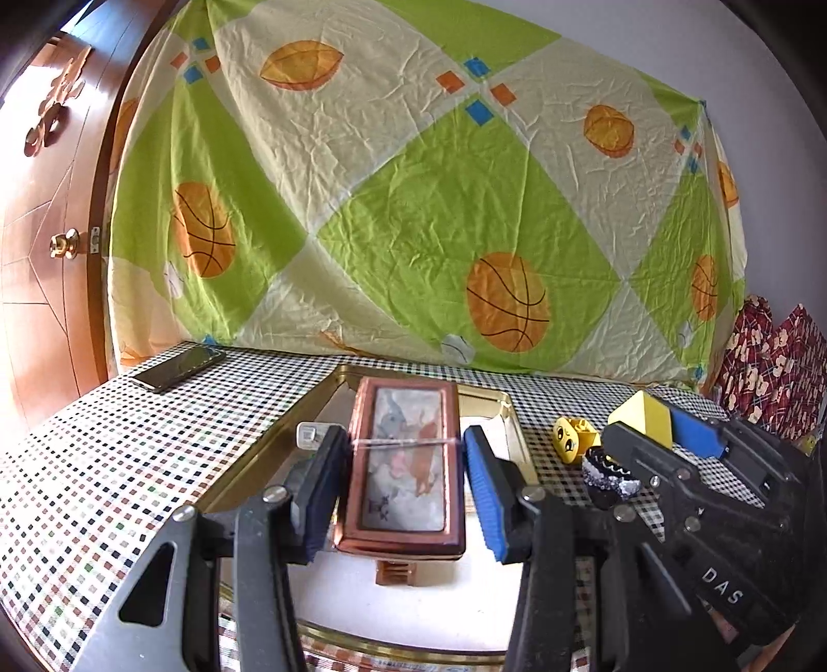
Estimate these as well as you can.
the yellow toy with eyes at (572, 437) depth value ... 28.9 cm
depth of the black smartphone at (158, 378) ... 33.8 cm
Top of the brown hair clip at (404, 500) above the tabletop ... 12.4 cm
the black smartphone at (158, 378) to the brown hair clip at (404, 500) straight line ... 41.5 cm
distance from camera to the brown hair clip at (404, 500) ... 9.7 cm
